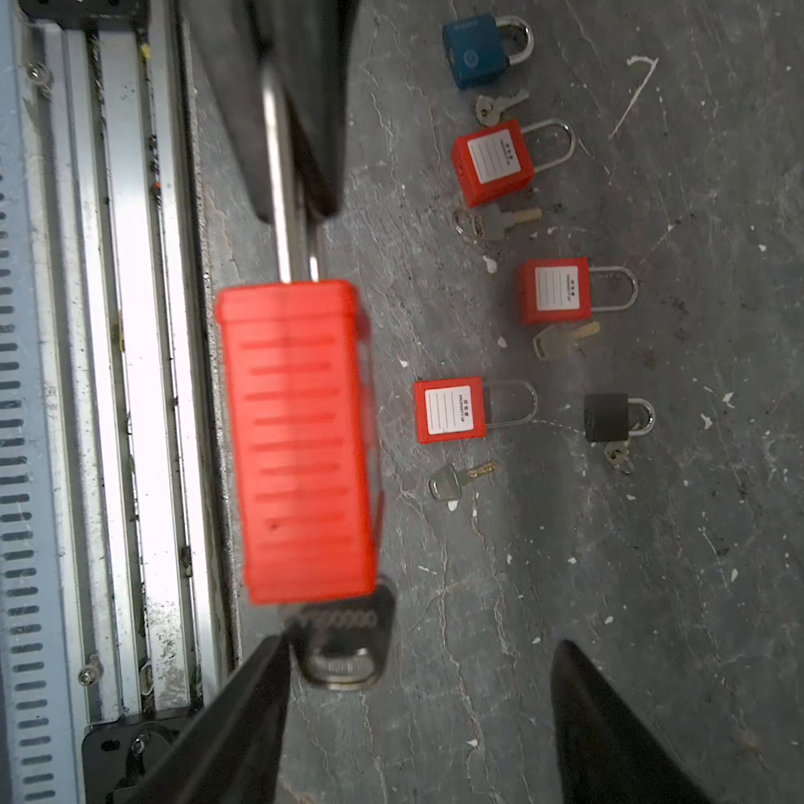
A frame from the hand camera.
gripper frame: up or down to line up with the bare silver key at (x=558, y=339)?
Down.
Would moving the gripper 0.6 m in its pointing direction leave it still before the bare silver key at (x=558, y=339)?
Nope.
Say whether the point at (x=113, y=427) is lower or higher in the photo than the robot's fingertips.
Higher.
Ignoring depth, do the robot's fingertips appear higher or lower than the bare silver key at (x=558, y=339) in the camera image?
Lower.
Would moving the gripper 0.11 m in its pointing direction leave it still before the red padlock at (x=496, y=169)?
Yep.
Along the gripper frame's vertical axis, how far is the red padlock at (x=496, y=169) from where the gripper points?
Up by 0.081 m.
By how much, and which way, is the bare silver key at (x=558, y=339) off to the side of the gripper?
Right by 0.103 m.
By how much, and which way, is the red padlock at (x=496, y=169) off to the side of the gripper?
Right by 0.054 m.
